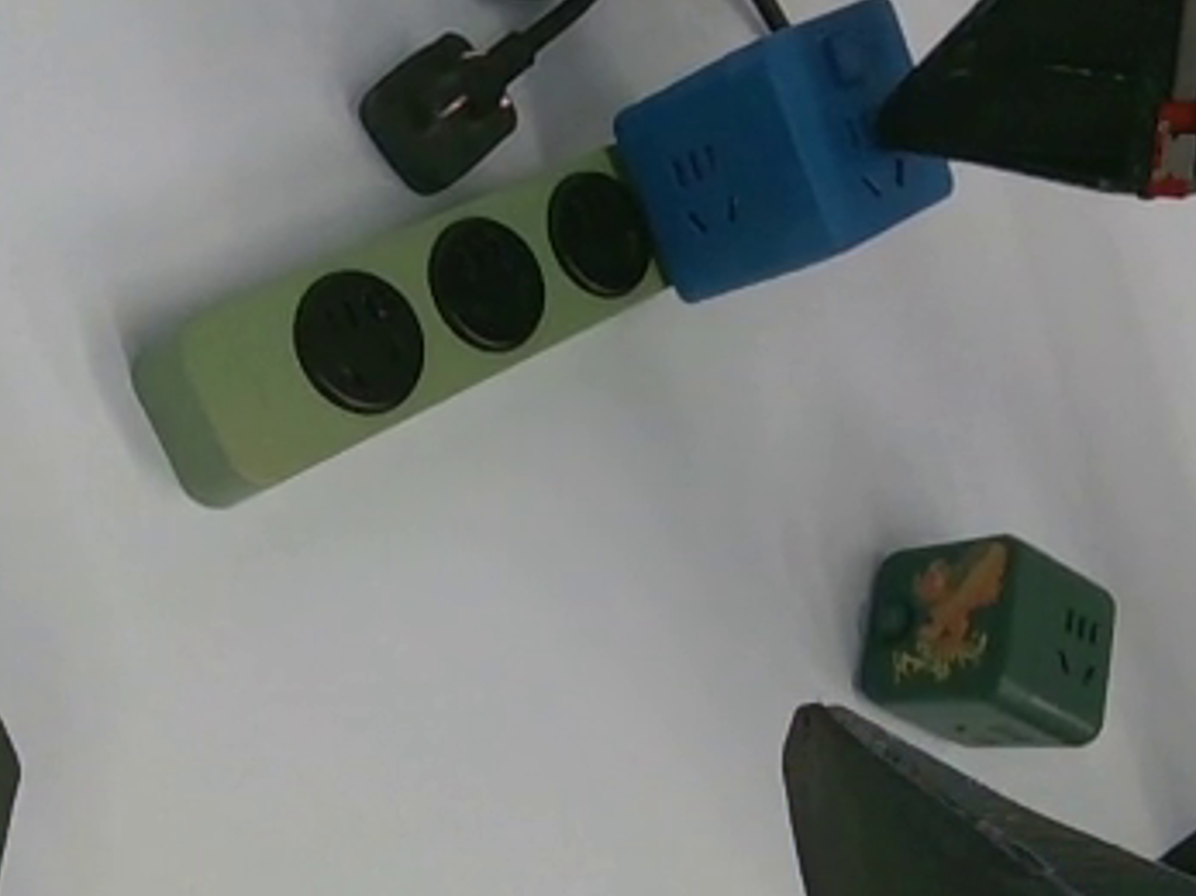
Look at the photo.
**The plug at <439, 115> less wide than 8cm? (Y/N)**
Y

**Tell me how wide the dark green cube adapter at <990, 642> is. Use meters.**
0.079m

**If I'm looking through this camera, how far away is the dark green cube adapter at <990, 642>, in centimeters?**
42.3cm

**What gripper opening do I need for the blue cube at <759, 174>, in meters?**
0.065m

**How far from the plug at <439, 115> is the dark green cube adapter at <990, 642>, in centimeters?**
23.5cm

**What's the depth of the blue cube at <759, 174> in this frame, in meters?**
0.357m

